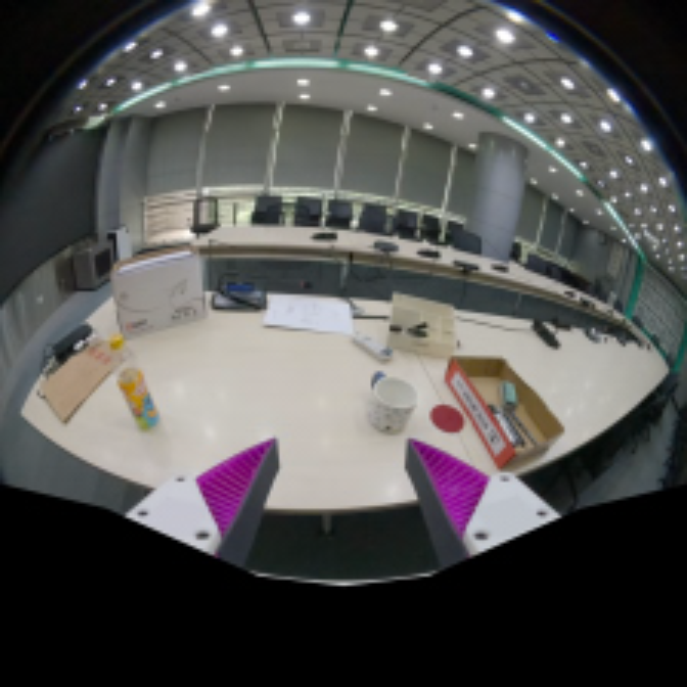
(1) Please identify which of pixel (x=176, y=433) and pixel (x=535, y=216) is nearest the camera. Reply in plain English.
Solution: Closer: pixel (x=176, y=433)
(2) What is the depth separation between pixel (x=314, y=458) and pixel (x=418, y=121), the farther of the two (millimetres)? Reply in plain English.
Solution: Pixel (x=418, y=121) sits 3245 millimeters further back.
(3) What's the depth of pixel (x=164, y=467) in this frame (millimetres)? Reply in plain English.
Solution: 370 millimeters from the camera.
